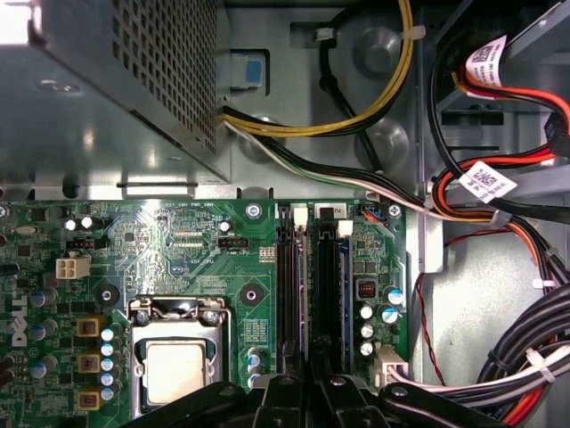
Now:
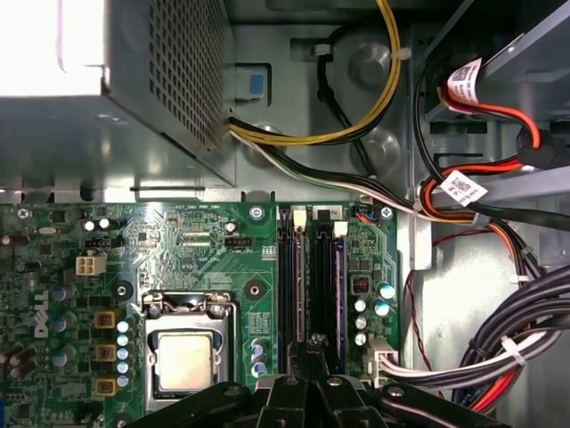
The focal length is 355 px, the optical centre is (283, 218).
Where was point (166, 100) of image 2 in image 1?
[138, 72]
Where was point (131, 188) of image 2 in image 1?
[118, 184]
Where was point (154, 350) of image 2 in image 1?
[142, 361]
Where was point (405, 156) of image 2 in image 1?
[414, 149]
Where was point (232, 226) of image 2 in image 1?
[226, 225]
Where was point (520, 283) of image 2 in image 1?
[545, 289]
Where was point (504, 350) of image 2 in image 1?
[529, 365]
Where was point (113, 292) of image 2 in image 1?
[97, 297]
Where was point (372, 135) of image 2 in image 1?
[378, 126]
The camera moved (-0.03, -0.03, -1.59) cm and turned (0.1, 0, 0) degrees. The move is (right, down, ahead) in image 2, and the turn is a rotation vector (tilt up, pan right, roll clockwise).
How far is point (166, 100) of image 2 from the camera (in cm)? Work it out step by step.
In image 1: (138, 72)
Lens distortion: small
With the camera's turn undone = (138, 72) rotated by (-0.1, 0, 0) degrees = (138, 73)
Parallax in x = 138 − 166 = -28 px
Pixels from centre = 138 − 283 = -145 px
Depth = (focal length × move right − pixels from centre × move ahead) / parallax = (355 × (-0.03) − (-145) × (-1.59)) / (-28) = (-10.65 − 230.55) / (-28) = -241.2 / (-28) = 8.6 cm
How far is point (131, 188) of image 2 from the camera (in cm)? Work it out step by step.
In image 1: (118, 184)
Lens distortion: small
With the camera's turn undone = (118, 184) rotated by (-0.1, 0, 0) degrees = (118, 185)
Parallax in x = 118 − 131 = -13 px
Pixels from centre = 118 − 283 = -165 px
Depth = (focal length × move right − pixels from centre × move ahead) / parallax = (355 × (-0.03) − (-165) × (-1.59)) / (-13) = (-10.65 − 262.35) / (-13) = -273 / (-13) = 21.0 cm
